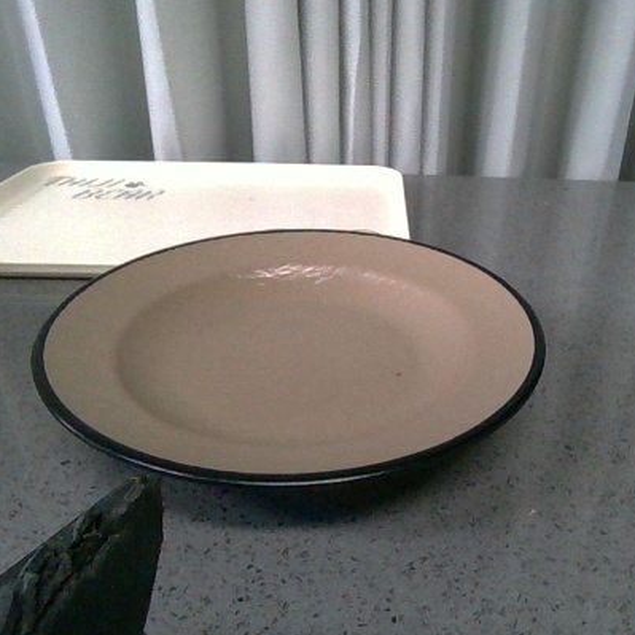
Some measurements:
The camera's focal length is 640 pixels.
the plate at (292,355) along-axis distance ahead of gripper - 8 inches.
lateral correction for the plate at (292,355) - Left.
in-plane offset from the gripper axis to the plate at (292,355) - 2 inches to the left and 4 inches down.
